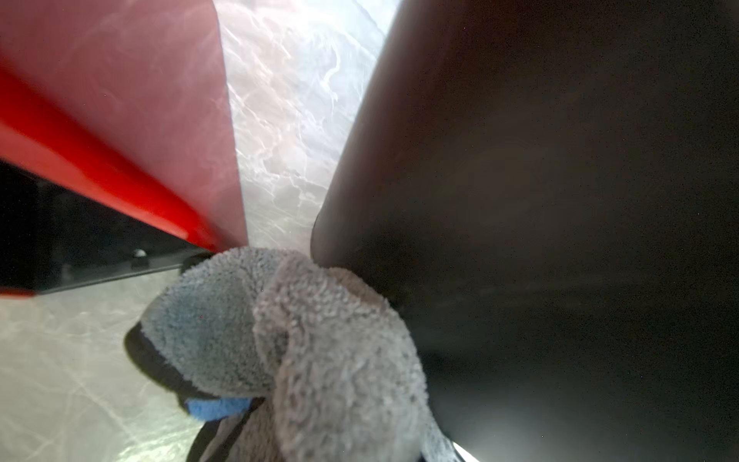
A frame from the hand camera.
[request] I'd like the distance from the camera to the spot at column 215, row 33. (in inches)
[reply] The spot at column 215, row 33 sits about 7.5 in away.
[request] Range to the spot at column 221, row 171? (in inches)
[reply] Its depth is about 6.6 in.
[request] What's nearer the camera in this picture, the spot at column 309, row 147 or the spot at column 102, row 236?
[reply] It's the spot at column 102, row 236.
